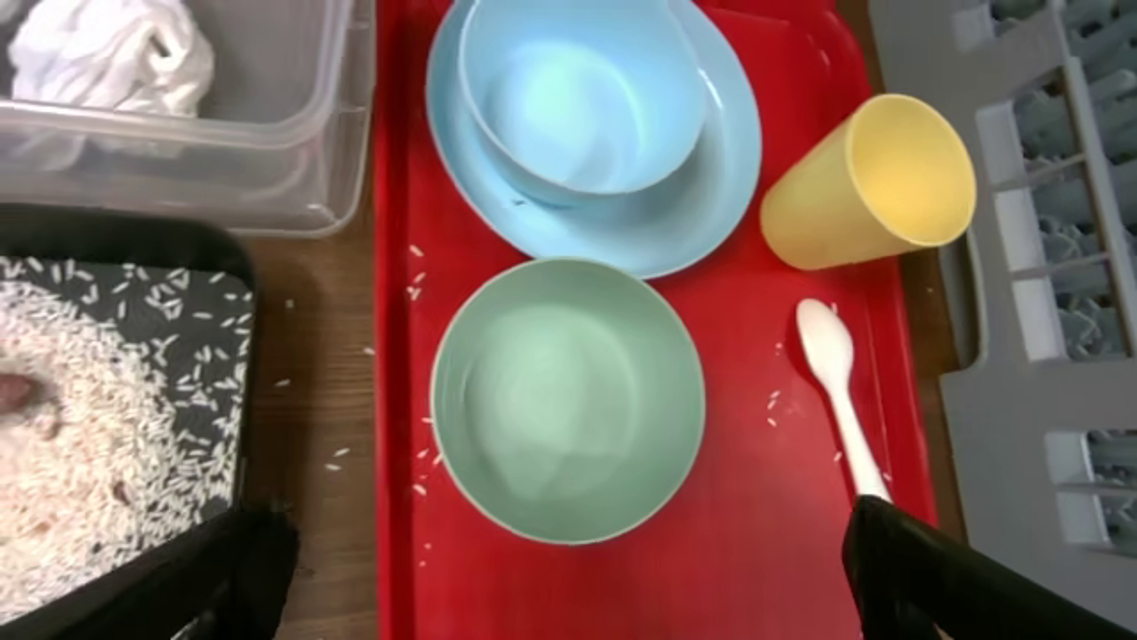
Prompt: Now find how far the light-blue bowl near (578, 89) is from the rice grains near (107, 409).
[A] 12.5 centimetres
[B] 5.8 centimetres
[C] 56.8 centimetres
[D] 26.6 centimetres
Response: D

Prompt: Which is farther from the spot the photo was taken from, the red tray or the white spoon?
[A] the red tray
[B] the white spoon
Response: B

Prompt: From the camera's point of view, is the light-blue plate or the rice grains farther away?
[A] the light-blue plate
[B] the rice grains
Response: A

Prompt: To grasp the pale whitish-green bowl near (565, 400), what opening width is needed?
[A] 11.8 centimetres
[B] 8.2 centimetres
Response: A

